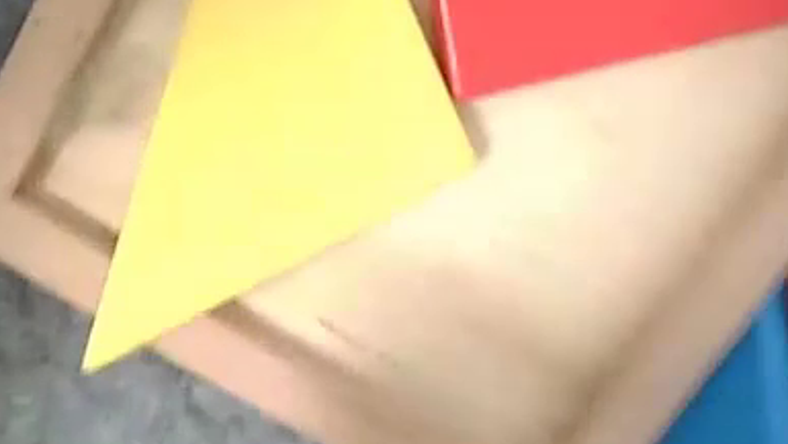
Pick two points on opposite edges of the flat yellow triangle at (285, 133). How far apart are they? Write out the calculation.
Physical size ≈ 4.7 cm
Opposite edges: (163, 96), (445, 182)
Size in pixels = √((445 - 163)² + (182 - 96)²) = 295 px
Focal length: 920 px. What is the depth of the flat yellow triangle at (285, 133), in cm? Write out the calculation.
Distance from the camera = focal length · physical size / size in pixels = 920 · 4.7 / 295 = 14.7 cm
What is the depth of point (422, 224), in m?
0.155
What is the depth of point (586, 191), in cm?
15.4
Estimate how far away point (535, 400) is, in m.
0.162
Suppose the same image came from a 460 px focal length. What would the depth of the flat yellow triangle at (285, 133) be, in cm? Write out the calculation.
Distance from the camera = focal length · physical size / size in pixels = 460 · 4.7 / 295 = 7.3 cm
